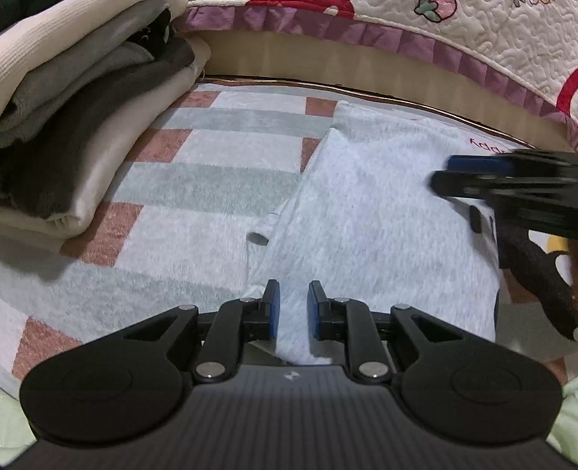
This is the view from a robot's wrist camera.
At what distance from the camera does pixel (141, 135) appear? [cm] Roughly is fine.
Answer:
I'd estimate 30 cm.
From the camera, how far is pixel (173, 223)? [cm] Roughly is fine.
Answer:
I'd say 21 cm.
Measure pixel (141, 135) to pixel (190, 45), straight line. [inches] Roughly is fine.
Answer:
~7 in
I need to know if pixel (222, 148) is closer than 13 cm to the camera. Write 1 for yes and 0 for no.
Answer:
0
